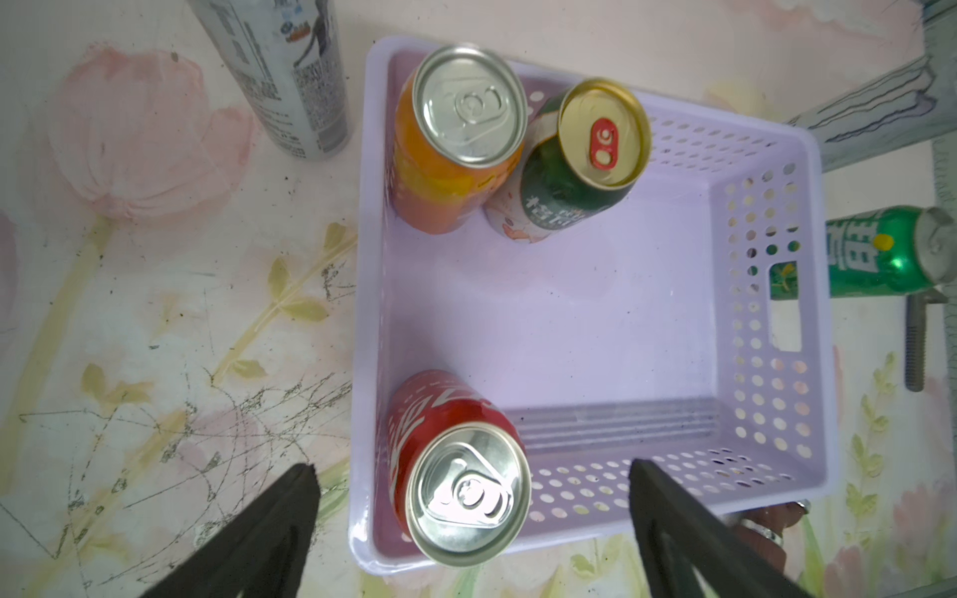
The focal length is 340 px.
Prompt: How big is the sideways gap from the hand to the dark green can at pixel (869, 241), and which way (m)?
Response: 0.30 meters right

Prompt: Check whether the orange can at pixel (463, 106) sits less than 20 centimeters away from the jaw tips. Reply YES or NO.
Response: YES

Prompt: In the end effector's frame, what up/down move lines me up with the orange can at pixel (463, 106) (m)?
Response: 0.09 meters up

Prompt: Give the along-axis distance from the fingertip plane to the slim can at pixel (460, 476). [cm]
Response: 3 centimeters

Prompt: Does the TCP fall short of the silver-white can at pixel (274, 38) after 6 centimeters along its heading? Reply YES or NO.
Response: YES

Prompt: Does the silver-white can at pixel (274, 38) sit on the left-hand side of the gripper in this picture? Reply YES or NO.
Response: YES

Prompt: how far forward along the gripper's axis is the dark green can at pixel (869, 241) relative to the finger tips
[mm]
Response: 183 millimeters

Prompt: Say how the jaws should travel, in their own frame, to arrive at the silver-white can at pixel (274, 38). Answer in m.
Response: 0.08 meters left / 0.11 meters up / 0.10 meters forward

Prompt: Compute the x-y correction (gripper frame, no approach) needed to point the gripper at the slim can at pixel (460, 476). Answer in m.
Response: 0.01 meters left / 0.04 meters down

